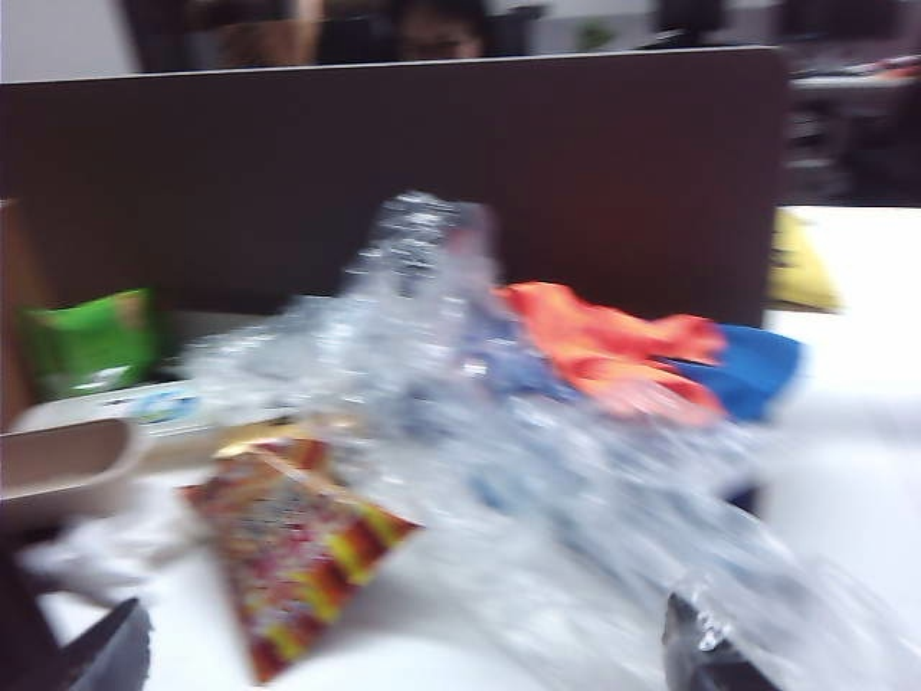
**Question:** How much distance separates the camera from the wrapping in centimetres?
**Answer:** 47.5

**Question:** Are the gripper fingertips closer than 20 cm to the packet?
**Answer:** no

**Question:** How far is the wrapping laterally from where the fingertips are in centimetres?
**Answer:** 0.7 to the right

